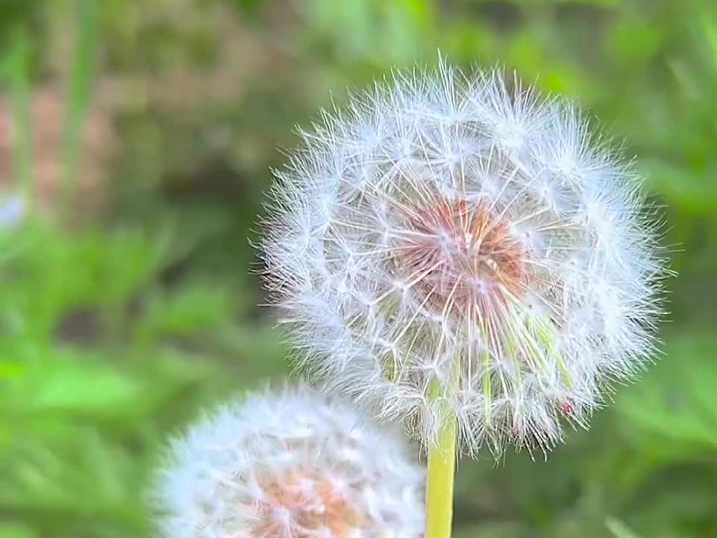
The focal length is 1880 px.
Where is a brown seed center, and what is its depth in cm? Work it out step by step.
Pixel: (462, 257)
Endpoints: (406, 228), (524, 290)
Apparent span = sqrt((524 - 406)**2 + (290 - 228)**2) = 133 px
Physical span ~ 1.5 cm
Distance = focal length * physical span / apparent span = 1880 * 1.5 / 133 = 21.2 cm
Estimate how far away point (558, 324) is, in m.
0.21
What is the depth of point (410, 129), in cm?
21.9
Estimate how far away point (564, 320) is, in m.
0.21
